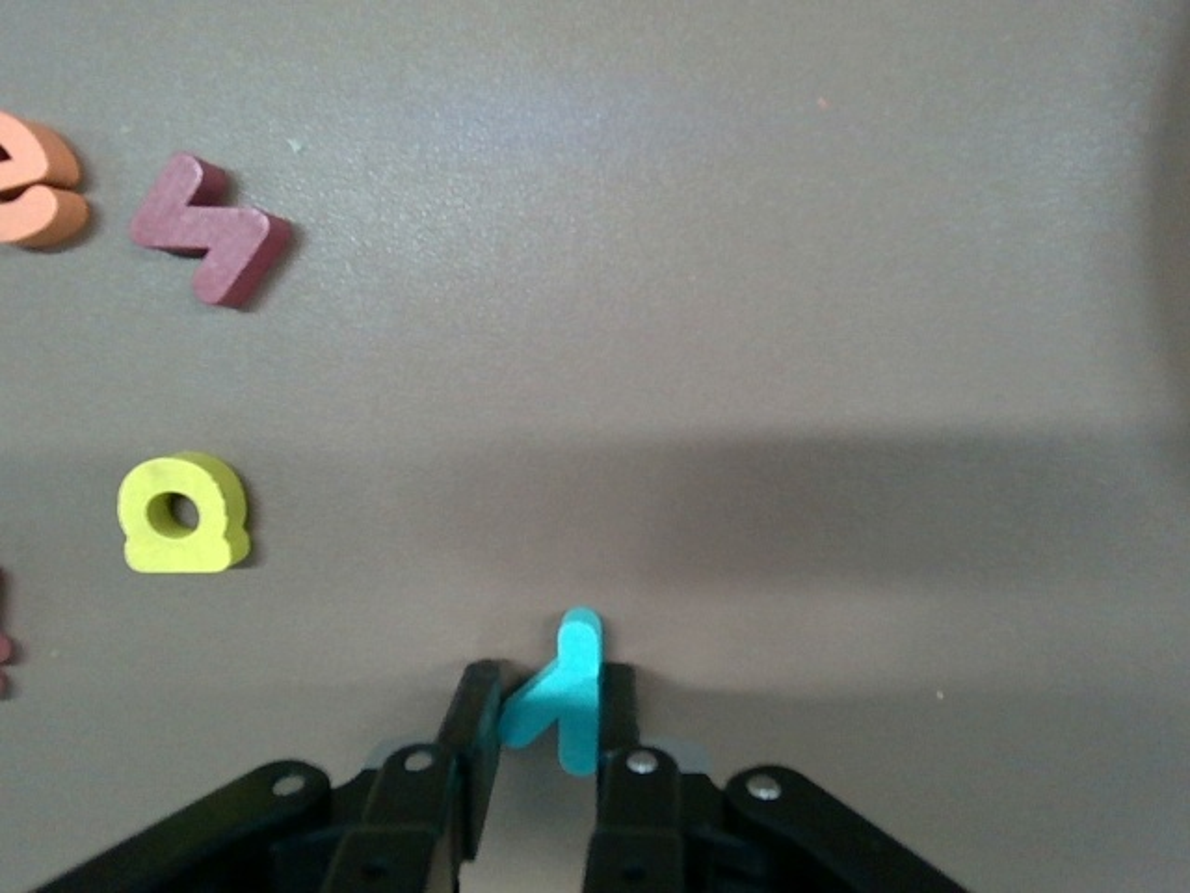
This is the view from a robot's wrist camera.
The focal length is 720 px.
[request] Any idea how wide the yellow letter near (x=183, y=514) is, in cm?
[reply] 2.7 cm
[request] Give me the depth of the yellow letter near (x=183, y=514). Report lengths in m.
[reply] 0.159 m
